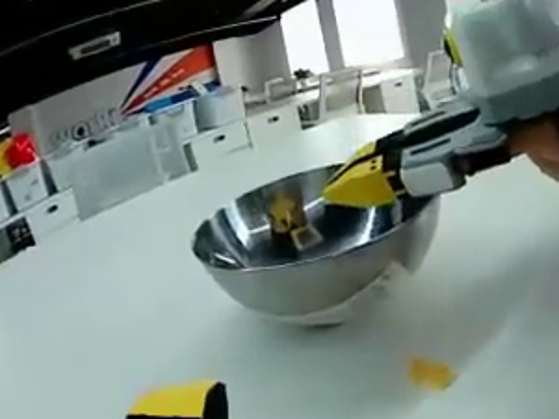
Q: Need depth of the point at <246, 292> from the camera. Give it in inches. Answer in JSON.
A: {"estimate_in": 9.7}
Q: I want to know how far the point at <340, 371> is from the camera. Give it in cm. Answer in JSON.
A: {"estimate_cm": 25.0}
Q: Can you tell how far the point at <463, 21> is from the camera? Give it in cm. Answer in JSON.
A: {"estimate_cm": 18.0}
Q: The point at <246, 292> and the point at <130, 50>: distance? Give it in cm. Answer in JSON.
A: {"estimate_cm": 752.1}
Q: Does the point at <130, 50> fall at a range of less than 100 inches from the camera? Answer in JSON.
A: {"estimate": false}
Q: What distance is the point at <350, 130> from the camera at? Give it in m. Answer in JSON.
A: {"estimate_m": 1.099}
